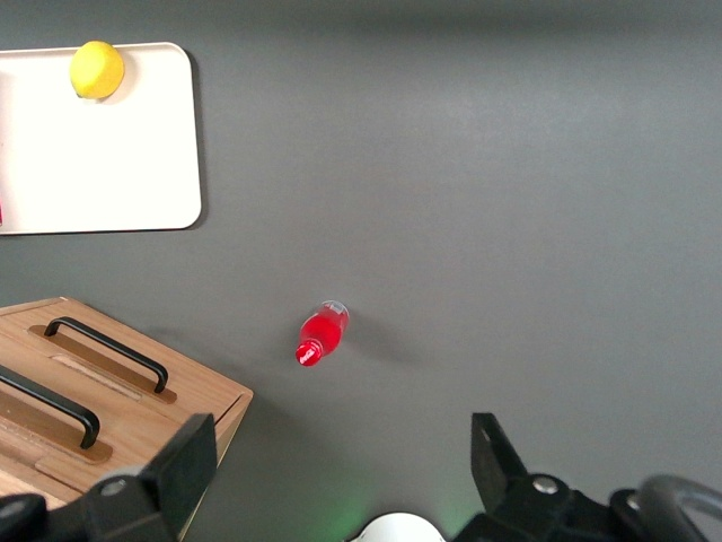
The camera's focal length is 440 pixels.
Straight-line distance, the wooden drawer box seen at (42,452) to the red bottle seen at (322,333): 29.1 centimetres.
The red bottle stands 16.3 centimetres high.
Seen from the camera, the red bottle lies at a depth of 53.7 centimetres.
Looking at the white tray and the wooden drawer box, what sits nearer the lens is the wooden drawer box.
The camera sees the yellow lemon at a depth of 58.3 centimetres.
